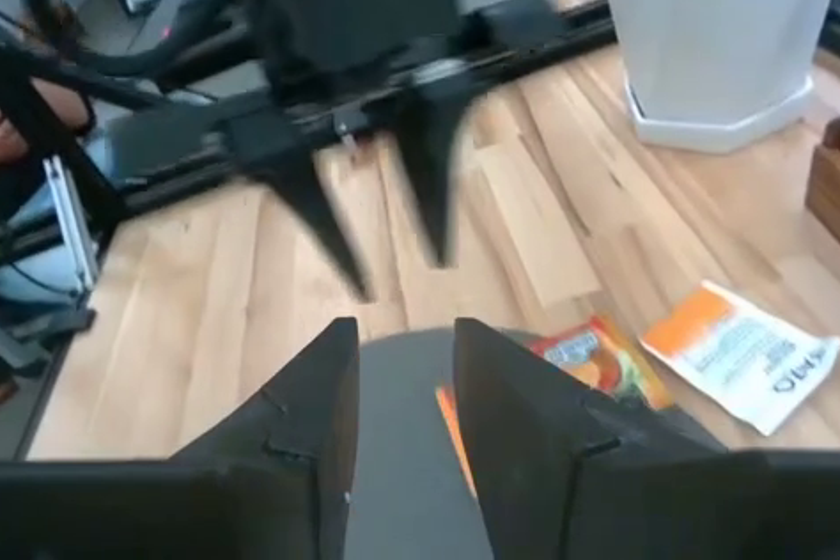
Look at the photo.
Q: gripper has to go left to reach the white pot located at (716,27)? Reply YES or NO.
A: NO
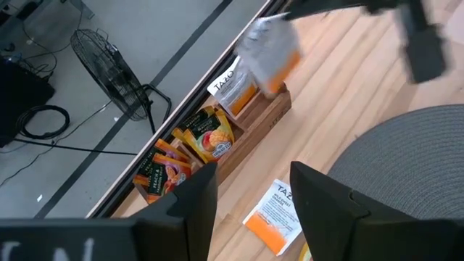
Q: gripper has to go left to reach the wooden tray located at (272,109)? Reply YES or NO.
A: NO
